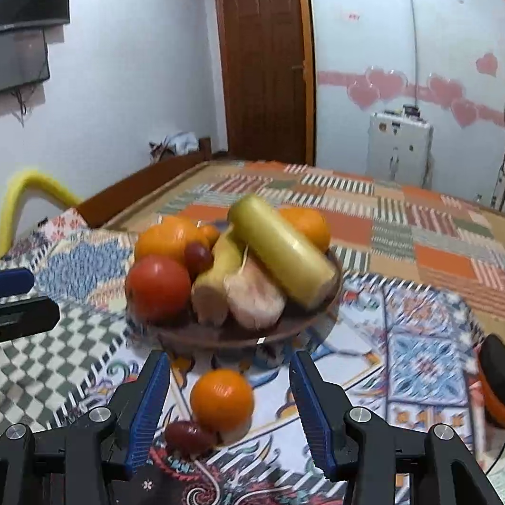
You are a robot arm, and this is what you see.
Seen from the camera, does reaching the yellow cylinder at (281,256) from its left put the hand between the dark red fruit at (186,438) and the yellow cylinder at (281,256)? Yes
Would sliding the dark red fruit at (186,438) leftward in the image start closing the horizontal gap to the yellow cylinder at (281,256)? No
